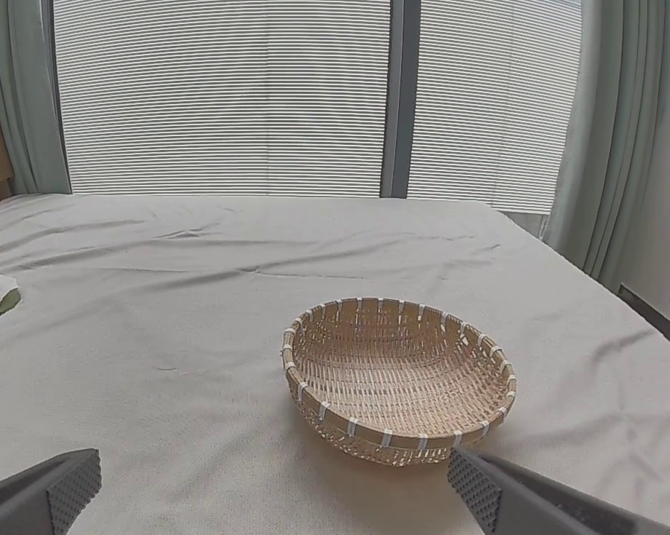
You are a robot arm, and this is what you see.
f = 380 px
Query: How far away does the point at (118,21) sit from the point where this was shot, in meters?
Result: about 1.17 m
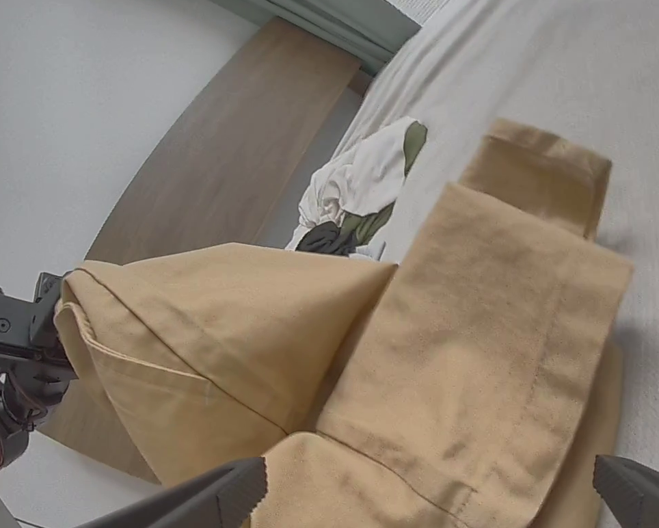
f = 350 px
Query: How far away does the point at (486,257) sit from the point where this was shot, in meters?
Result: about 0.13 m
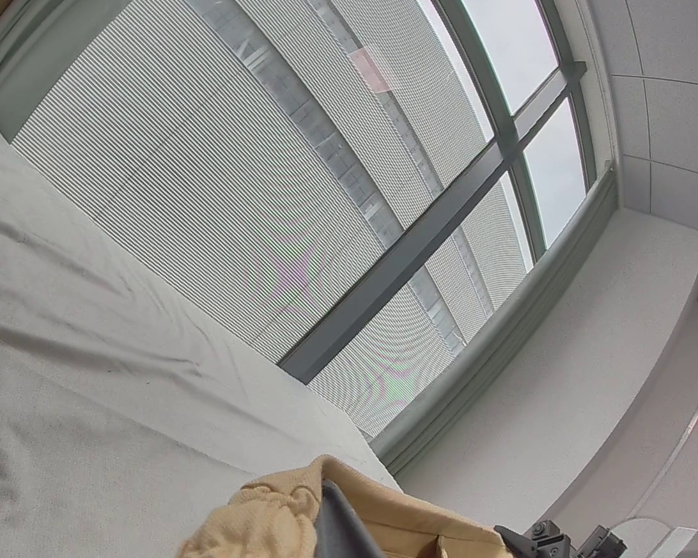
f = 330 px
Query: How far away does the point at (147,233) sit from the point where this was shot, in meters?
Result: about 0.94 m
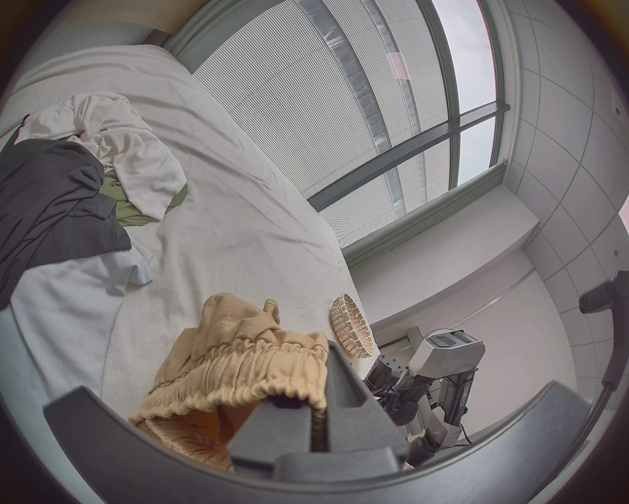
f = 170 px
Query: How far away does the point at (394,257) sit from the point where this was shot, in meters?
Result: about 2.10 m
